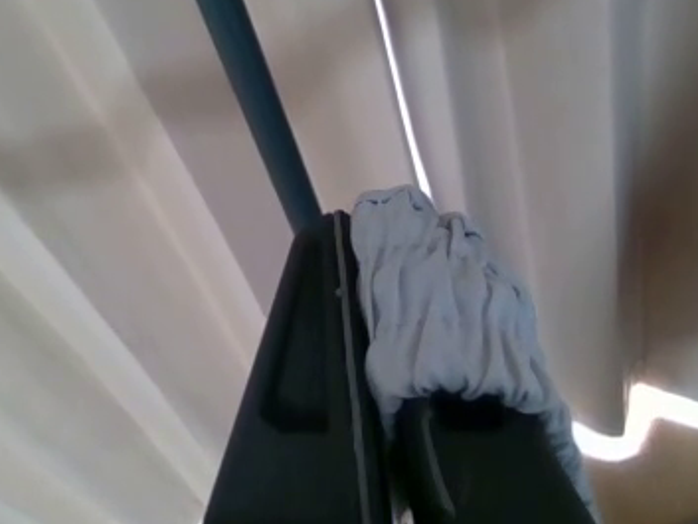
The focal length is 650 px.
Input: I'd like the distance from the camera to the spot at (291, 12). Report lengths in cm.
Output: About 50.4 centimeters.
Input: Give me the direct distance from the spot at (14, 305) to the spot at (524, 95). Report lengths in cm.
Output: About 54.9 centimeters.
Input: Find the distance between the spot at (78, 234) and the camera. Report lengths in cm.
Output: About 61.2 centimeters.
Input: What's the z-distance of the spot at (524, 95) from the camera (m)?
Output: About 0.581 meters.
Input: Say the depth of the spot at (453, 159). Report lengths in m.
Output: About 0.620 meters.
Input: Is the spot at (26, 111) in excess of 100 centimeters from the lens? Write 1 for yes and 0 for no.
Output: 0
